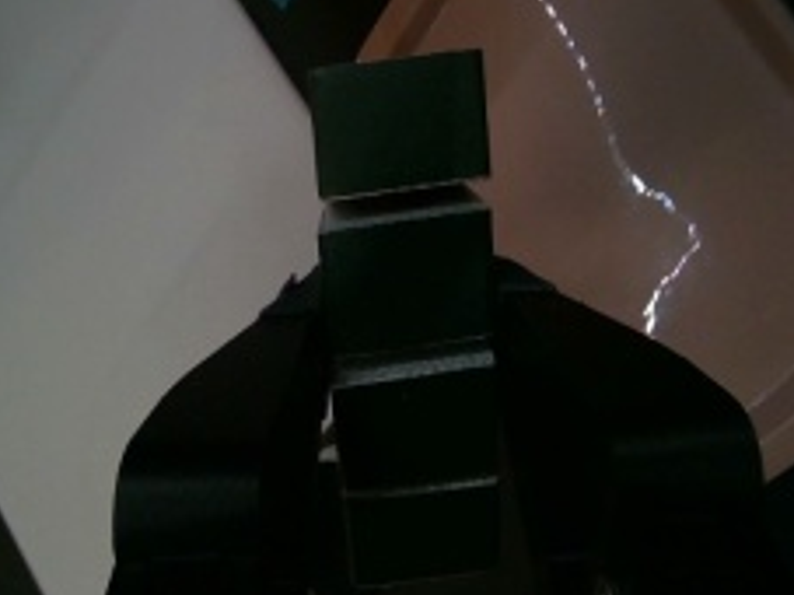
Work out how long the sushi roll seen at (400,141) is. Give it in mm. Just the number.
36
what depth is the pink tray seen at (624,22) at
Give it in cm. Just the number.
24.4
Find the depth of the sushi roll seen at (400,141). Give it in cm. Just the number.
11.9
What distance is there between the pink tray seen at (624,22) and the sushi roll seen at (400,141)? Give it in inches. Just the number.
6.8
